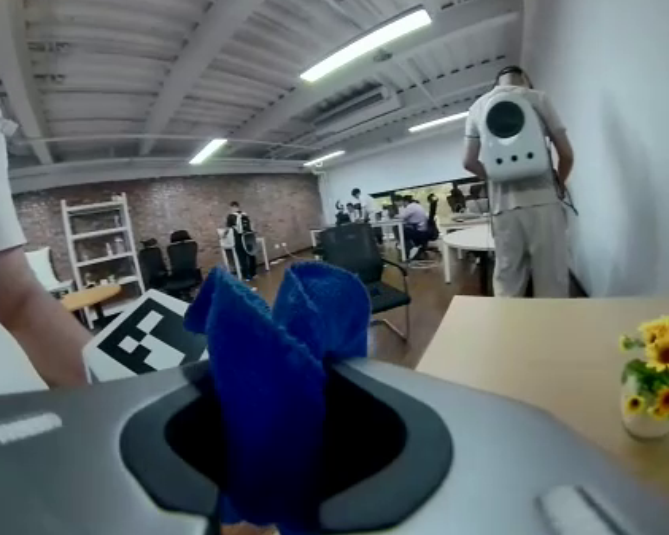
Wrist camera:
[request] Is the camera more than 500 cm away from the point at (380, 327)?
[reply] no
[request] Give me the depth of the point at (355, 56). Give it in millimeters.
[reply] 1372
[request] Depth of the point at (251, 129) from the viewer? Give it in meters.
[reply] 3.257
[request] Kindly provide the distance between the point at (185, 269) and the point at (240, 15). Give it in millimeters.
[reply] 2966
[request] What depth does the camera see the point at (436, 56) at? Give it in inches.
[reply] 86.2
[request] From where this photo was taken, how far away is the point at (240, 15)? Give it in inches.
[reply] 37.6
